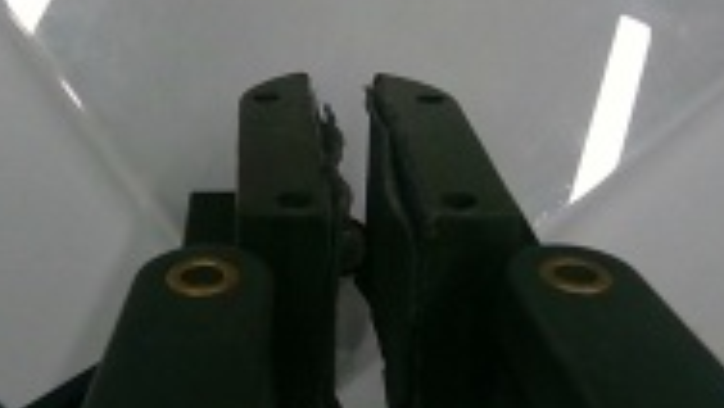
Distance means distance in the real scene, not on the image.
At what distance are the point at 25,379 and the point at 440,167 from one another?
0.060 m

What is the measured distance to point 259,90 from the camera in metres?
0.102

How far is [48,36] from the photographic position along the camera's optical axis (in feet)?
0.383

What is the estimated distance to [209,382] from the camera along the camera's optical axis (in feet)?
0.201

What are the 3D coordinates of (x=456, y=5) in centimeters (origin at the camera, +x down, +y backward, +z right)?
(-3.0, -12.9, 1.4)

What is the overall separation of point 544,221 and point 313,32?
4.1cm

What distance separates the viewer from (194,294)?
0.072 m

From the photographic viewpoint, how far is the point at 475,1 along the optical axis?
130 millimetres

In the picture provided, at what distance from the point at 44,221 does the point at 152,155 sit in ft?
0.060

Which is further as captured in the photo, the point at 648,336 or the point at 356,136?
the point at 356,136

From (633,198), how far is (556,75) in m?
0.022

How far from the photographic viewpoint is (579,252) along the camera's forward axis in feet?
0.265

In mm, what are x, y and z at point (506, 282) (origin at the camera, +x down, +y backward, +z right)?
(7, -75, 12)

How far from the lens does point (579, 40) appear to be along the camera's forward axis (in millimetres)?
131

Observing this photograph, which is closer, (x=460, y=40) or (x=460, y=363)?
(x=460, y=363)

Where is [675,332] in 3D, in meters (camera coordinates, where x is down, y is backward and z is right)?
(0.010, -0.069, 0.025)

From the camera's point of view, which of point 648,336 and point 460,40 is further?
point 460,40

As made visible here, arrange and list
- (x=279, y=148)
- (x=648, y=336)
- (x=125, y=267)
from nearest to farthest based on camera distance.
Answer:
(x=648, y=336) < (x=279, y=148) < (x=125, y=267)

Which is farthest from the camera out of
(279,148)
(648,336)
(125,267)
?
(125,267)

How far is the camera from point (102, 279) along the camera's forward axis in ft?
0.358

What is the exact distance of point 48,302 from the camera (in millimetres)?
107
